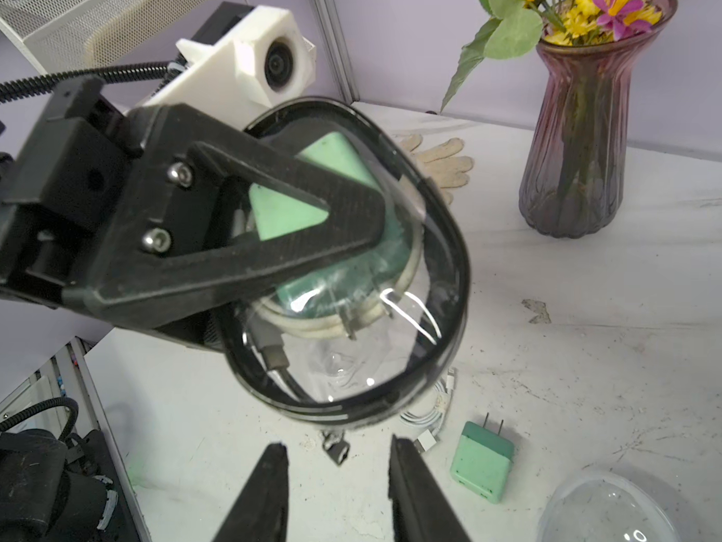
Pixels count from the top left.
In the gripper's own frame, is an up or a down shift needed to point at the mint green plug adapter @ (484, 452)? Move down.
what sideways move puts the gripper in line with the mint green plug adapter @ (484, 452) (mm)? It comes to 125 mm to the right.
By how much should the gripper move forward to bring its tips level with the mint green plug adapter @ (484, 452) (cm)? Roughly 14 cm ahead of the tips.
